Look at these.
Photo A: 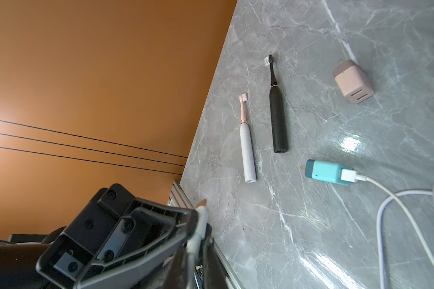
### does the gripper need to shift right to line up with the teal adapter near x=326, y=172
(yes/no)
yes

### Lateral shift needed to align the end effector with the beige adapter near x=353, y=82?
right: 0.214 m

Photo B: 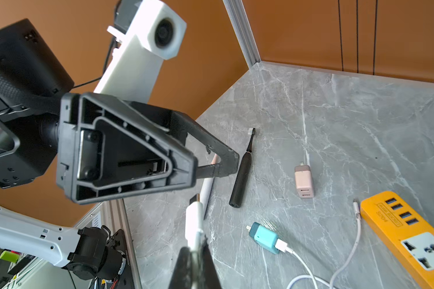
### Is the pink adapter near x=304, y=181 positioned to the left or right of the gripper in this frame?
right

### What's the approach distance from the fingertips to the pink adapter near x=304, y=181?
0.231 m

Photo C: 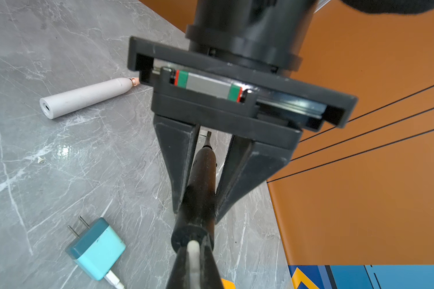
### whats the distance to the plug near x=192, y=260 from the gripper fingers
0.014 m

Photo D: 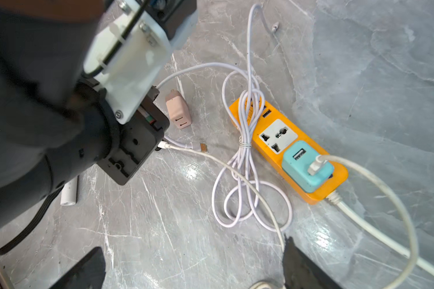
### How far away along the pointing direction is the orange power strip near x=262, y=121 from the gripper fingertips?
0.186 m

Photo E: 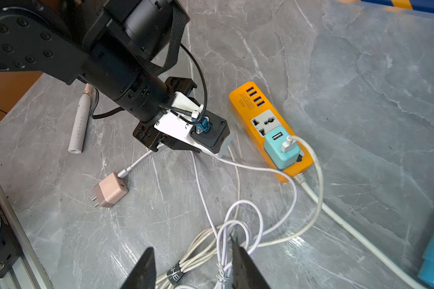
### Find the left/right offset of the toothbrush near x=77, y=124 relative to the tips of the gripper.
left: 0.258 m

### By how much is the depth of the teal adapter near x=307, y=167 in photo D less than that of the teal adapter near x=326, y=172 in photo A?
0.098 m

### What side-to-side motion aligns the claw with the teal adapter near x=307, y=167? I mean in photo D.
right: 0.104 m

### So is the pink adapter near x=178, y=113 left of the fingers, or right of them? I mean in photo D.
left

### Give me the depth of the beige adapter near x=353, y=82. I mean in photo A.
0.264 m

